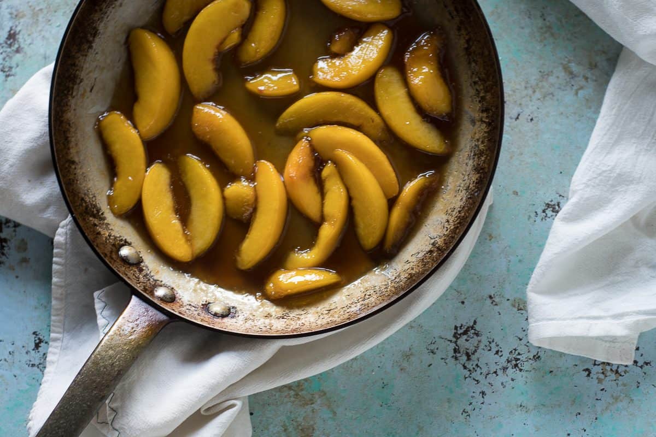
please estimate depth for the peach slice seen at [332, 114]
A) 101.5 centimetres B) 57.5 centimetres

B

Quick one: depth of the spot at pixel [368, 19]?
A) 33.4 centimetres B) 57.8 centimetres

B

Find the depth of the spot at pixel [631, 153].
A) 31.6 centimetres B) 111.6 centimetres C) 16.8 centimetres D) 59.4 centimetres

D

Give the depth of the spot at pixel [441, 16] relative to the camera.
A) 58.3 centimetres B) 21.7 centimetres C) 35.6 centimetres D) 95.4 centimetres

A

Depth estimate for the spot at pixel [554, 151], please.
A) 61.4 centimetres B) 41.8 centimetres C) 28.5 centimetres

A

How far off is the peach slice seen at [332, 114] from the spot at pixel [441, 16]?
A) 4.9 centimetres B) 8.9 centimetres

B

